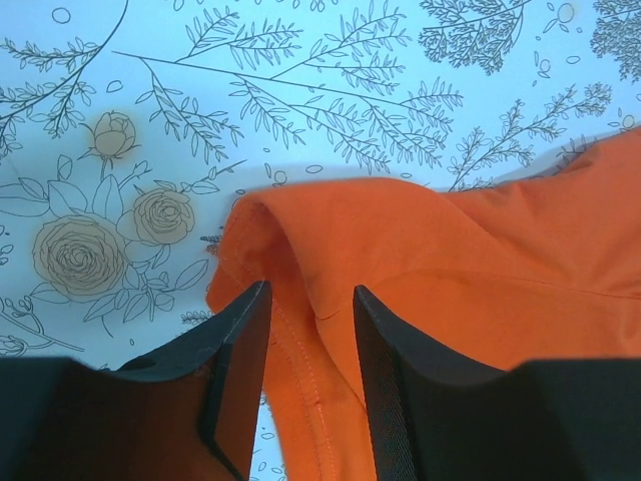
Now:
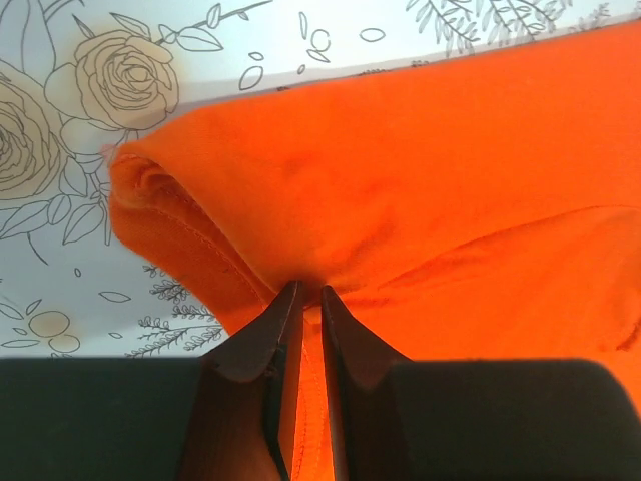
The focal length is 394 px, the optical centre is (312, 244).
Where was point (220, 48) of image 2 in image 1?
[218, 190]
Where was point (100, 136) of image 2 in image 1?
[147, 250]
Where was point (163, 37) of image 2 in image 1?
[183, 189]
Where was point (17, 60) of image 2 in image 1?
[102, 212]
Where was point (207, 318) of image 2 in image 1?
hidden
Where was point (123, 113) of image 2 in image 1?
[161, 235]
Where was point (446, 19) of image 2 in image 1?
[363, 152]
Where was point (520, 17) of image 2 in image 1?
[416, 143]
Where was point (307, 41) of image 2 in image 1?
[272, 178]
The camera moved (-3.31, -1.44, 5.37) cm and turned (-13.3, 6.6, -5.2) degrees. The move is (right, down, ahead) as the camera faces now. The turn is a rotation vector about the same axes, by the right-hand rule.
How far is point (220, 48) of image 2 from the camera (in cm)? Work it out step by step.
Match in image 1: (218, 190)
Lens distortion: small
With the camera's turn undone = (218, 190) rotated by (13.3, -6.6, 5.2) degrees = (171, 76)
Parallax in x = 171 - 220 = -49 px
Pixels from centre = 171 - 312 = -141 px
Depth = (focal length · move right - pixels from centre · move ahead) / parallax = (394 · (-3.31) - (-141) · 5.37) / (-49) = (-1304.14 - (-757.17)) / (-49) = -546.97 / (-49) = 11.2 cm
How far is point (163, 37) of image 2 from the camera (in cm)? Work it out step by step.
Match in image 1: (183, 189)
Lens distortion: small
With the camera's turn undone = (183, 189) rotated by (13.3, -6.6, 5.2) degrees = (130, 70)
Parallax in x = 130 - 163 = -33 px
Pixels from centre = 130 - 312 = -182 px
Depth = (focal length · move right - pixels from centre · move ahead) / parallax = (394 · (-3.31) - (-182) · 5.37) / (-33) = (-1304.14 - (-977.34)) / (-33) = -326.8 / (-33) = 9.9 cm
